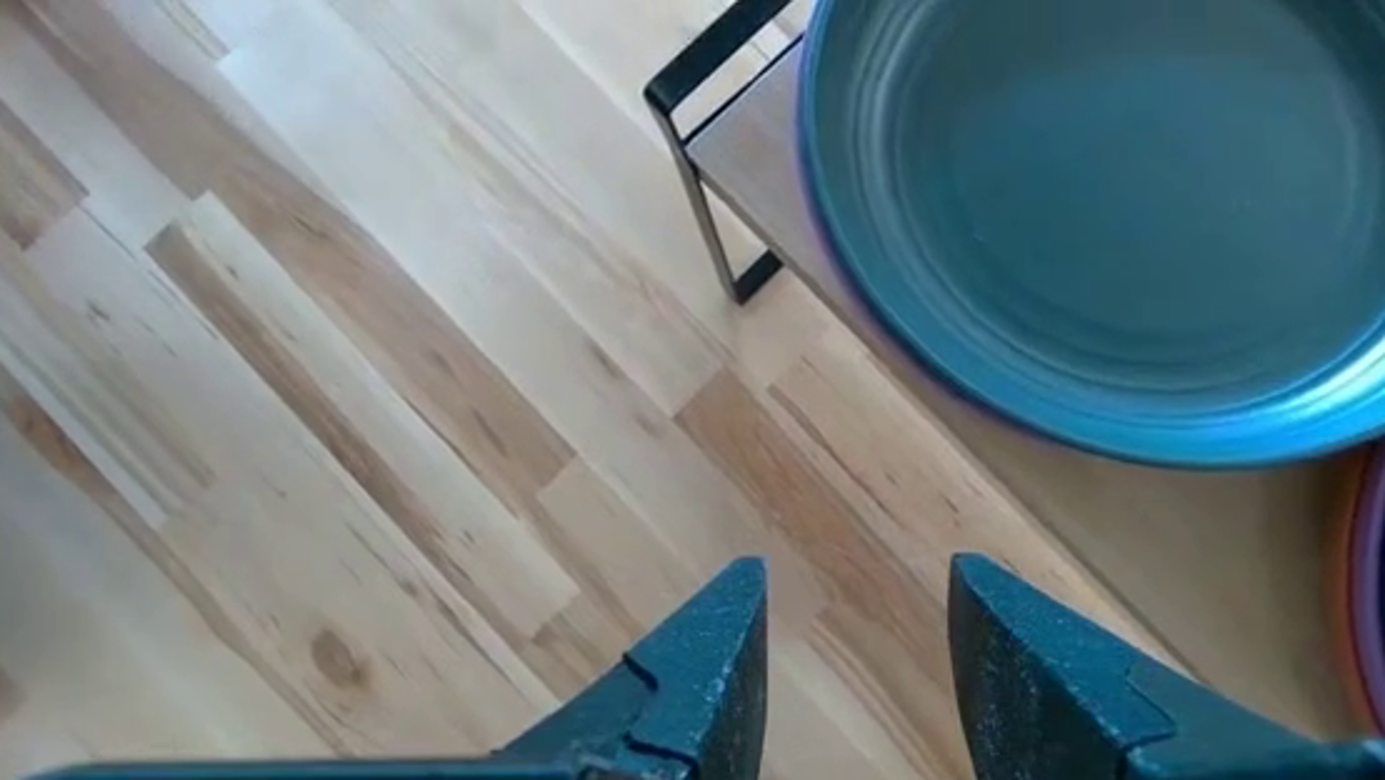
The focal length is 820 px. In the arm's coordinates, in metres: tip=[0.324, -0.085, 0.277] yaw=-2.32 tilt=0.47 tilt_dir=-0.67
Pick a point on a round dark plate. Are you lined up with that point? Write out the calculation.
Round dark plate: at (1188, 211)
Where the gripper would land: (835, 551)
Gap right in the image ≈ 0.093 m
Gap up in the image ≈ 0.095 m
Image right, in the arm's axes = (cos(yaw), sin(yaw)) = (cos(-2.32), sin(-2.32)) = (-0.681, -0.732)
Image up, in the arm's axes = (-sin(yaw), cos(yaw)) = (0.732, -0.681)
Move = gap right * image right + gap up * image up = 0.093 * (-0.681, -0.732) + 0.095 * (0.732, -0.681) = (0.006, -0.133) m
Goal = tip + move = (0.324, -0.085) + (0.006, -0.133) = (0.330, -0.218) m
Length of the move = sqrt(0.006^2 + (-0.133)^2) = 0.133 m
Lined up (within 0.02 m)? 0.133 >= 0.02, so no
